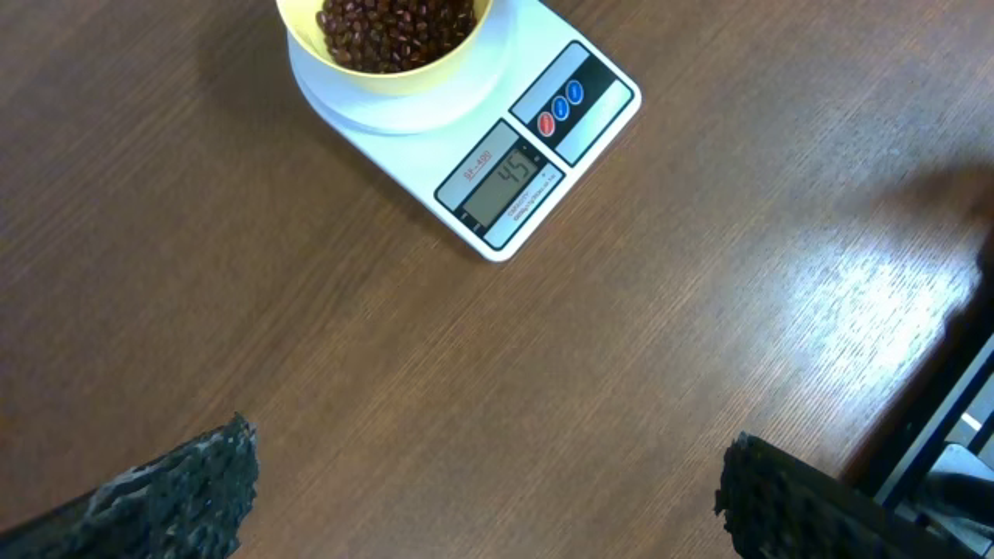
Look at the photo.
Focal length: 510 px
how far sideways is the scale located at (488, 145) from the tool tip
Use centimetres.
Left by 0.5 cm.
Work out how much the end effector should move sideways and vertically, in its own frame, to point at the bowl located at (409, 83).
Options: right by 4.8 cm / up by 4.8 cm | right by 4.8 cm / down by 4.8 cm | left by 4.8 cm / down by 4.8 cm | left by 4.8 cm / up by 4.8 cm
left by 4.8 cm / up by 4.8 cm
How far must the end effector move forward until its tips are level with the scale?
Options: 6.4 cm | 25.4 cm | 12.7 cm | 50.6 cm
25.4 cm
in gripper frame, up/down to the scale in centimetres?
Up by 0.9 cm.
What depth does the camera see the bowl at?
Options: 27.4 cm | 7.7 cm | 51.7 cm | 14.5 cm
27.4 cm
